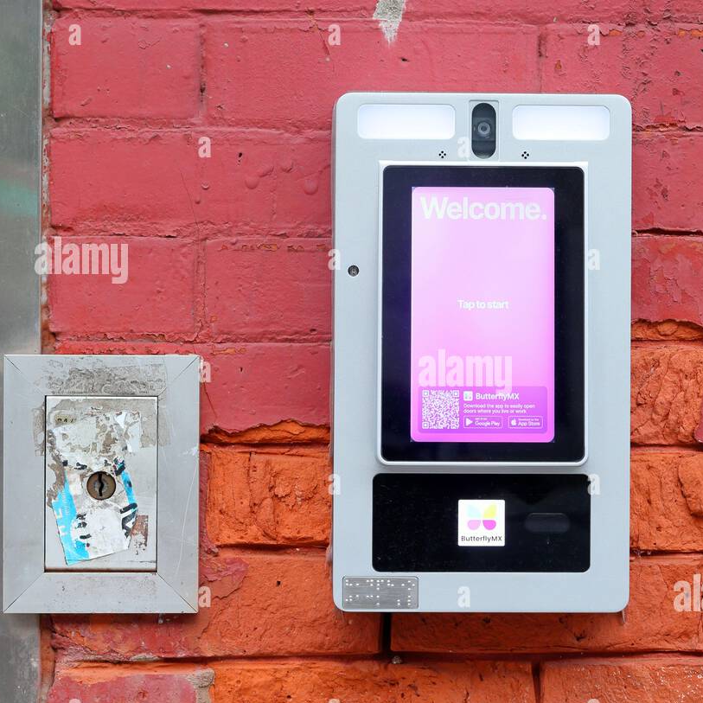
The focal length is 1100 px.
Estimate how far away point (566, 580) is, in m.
0.65
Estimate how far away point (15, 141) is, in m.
0.70
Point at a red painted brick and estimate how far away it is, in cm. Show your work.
Position in the image: (351, 66)
Edge pixels: (207, 77), (535, 52)
Size in the image = √((535 − 207)² + (77 − 52)²) = 329 px
True size ≈ 21.1 cm
Depth = focal length × true size ÷ size in the image = 1100 × 21.1 ÷ 329 = 70.5 cm
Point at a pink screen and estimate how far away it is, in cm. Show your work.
Position in the image: (482, 315)
Edge pixels: (482, 441), (484, 187)
Size in the image = √((484 − 482)² + (441 − 187)²) = 254 px
True size ≈ 14.9 cm
Depth = focal length × true size ÷ size in the image = 1100 × 14.9 ÷ 254 = 64.5 cm
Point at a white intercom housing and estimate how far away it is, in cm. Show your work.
Position in the image: (480, 354)
Edge pixels: (480, 610), (484, 97)
Size in the image = √((484 − 480)² + (610 − 97)²) = 513 px
True size ≈ 30.4 cm
Depth = focal length × true size ÷ size in the image = 1100 × 30.4 ÷ 513 = 65.2 cm
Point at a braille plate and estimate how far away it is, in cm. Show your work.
Position in the image: (381, 593)
Edge pixels: (344, 593), (417, 593)
Size in the image = 417 − 344 = 73 px
True size ≈ 4.3 cm
Depth = focal length × true size ÷ size in the image = 1100 × 4.3 ÷ 73 = 64.8 cm
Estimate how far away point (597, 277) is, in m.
0.66
